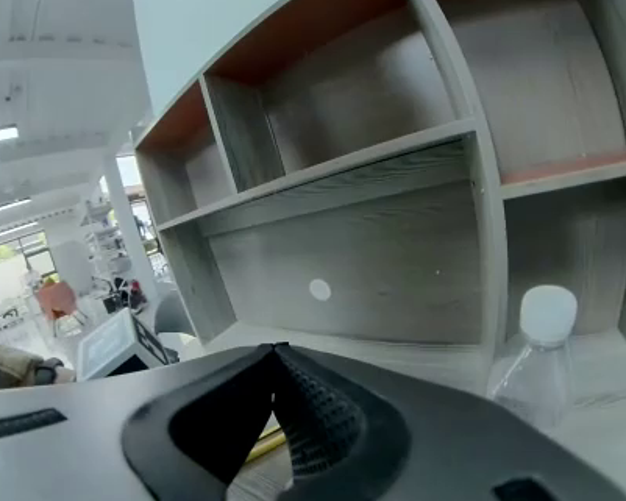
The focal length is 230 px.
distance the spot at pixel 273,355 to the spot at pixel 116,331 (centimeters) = 15.7
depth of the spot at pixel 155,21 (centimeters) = 40.9
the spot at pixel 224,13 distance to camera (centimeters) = 32.9
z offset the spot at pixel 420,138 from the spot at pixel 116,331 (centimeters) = 5.0
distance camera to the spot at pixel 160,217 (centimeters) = 49.2
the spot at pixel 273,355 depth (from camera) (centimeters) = 10.2
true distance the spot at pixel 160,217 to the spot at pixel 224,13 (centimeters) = 50.0
